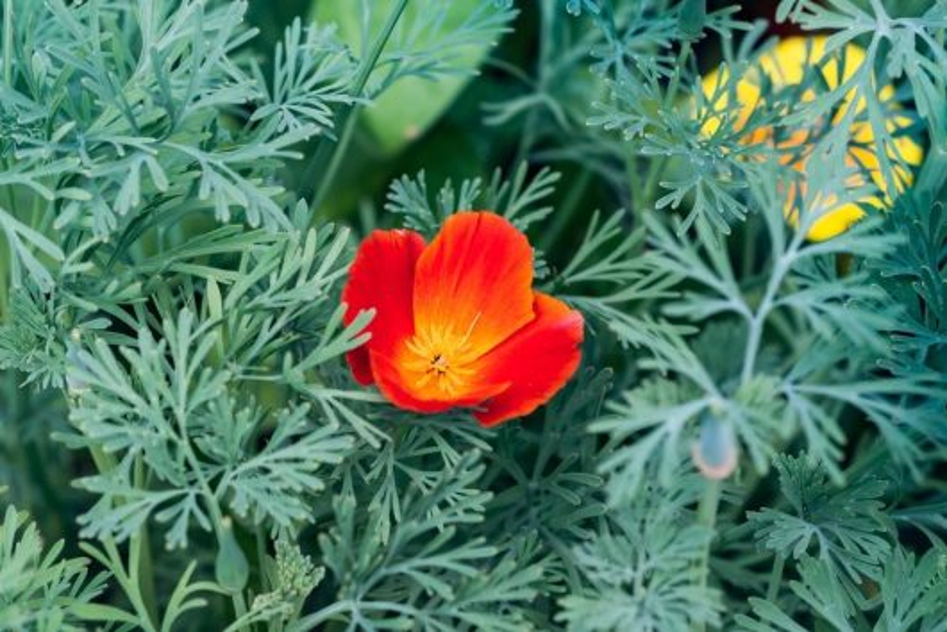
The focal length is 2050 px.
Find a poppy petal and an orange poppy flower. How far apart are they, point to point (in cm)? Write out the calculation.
Poppy petal: at (381, 293), depth ≈ 46.9 cm
Orange poppy flower: at (460, 320), depth ≈ 47.7 cm
Difference across the image ≈ 1.9 cm
Depth difference = 47.7 - 46.9 = 0.8 cm
Distance = √(difference across the image² + depth difference²) = √(1.9² + 0.8²) = 2.1 cm
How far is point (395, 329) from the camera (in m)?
0.47
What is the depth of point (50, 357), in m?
0.45
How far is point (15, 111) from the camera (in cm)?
45.8
